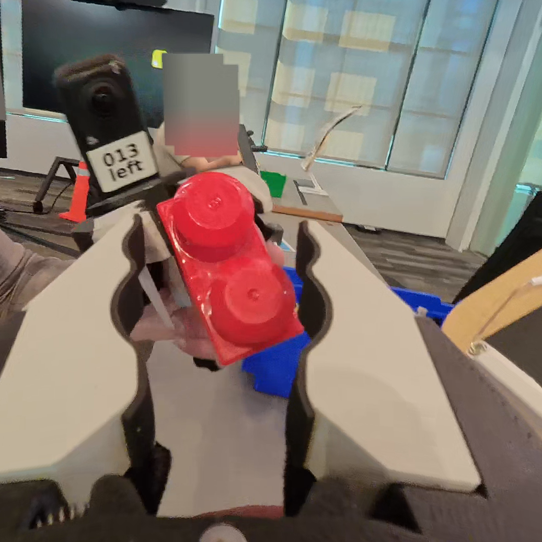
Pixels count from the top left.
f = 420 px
What depth would a depth sensor at the camera report for the blue bin at x=273, y=370?
Answer: 49.5 cm.
How far is the spot at x=244, y=480 from the blue bin at x=273, y=370?
Answer: 13.7 cm.
Need to know if the brick at x=229, y=272 is further from the camera than the spot at x=163, y=403.
Answer: Nope.
